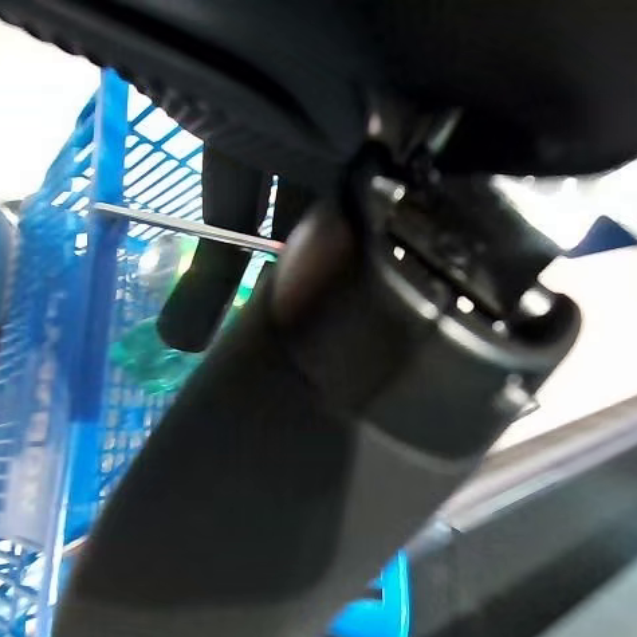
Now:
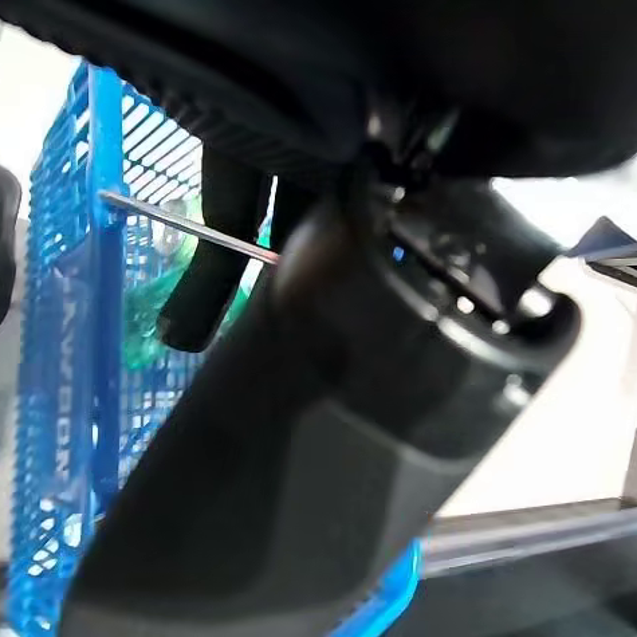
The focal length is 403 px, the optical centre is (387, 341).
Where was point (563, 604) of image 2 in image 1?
[618, 506]
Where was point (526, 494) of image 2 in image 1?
[559, 413]
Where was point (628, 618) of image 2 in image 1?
out of view
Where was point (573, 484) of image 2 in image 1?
[604, 390]
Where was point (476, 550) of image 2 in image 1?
[521, 483]
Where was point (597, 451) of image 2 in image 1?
[621, 351]
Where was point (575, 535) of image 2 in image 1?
[615, 441]
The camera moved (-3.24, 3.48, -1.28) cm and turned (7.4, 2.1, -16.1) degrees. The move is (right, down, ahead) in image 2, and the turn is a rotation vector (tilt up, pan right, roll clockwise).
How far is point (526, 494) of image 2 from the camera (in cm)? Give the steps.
In image 1: (559, 413)
Lens distortion: small
Corrected for the turn = (559, 413) rotated by (-7.4, -2.1, 16.1) degrees = (514, 511)
Parallax in y = 511 - 494 = 17 px
Pixels from centre = 511 - 341 = 170 px
Depth = (focal length * move down - pixels from centre * move ahead) / parallax = (403 * 3.48 - 170 * (-1.28)) / 17 = (1402.44 - (-217.6)) / 17 = 1620.04 / 17 = 95.3 cm
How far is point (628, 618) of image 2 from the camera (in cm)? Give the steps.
In image 1: out of view, so can't triangulate
Estimated depth: about 95.7 cm
